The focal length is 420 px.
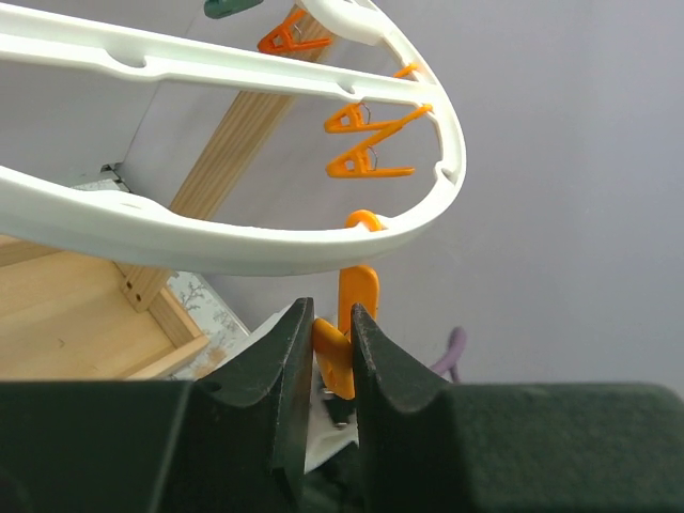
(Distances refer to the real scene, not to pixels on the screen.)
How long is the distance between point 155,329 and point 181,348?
69 millimetres

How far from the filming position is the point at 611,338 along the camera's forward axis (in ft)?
1.607

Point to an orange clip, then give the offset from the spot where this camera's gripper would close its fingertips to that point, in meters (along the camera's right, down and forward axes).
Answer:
[358,290], offset (0.010, -0.007, 0.001)

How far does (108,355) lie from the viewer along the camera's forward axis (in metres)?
0.518

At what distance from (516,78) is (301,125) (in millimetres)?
272

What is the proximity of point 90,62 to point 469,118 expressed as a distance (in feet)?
1.420

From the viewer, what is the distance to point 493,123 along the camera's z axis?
46.7 cm

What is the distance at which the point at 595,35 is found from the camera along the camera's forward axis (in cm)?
40.2

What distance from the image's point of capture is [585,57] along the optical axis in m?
0.411

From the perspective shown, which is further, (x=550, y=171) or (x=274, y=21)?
(x=274, y=21)

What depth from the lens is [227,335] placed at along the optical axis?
2.169 feet

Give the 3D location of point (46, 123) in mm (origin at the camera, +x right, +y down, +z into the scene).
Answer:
(-391, -186, 563)

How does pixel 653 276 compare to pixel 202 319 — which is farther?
pixel 202 319

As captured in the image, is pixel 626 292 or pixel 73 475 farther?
pixel 626 292

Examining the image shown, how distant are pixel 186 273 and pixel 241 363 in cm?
63.3

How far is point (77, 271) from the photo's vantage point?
21.90 inches

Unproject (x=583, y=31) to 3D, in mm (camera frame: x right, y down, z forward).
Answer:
(244, -224, 405)

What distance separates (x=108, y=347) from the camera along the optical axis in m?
0.524

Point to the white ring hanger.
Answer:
(214, 242)
